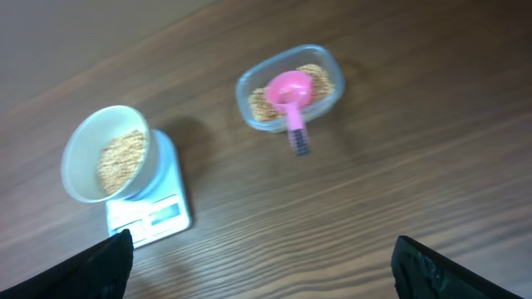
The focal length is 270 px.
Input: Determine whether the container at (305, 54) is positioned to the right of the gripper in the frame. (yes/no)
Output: Yes.
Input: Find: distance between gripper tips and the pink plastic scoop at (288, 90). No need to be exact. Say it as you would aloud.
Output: Thirty-eight centimetres.
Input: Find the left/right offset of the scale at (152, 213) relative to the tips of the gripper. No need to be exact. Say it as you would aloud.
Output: Left: twenty centimetres.
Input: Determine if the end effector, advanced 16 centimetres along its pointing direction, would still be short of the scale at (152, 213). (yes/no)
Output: Yes.
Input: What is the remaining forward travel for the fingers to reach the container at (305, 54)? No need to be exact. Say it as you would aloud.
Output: Thirty-nine centimetres.
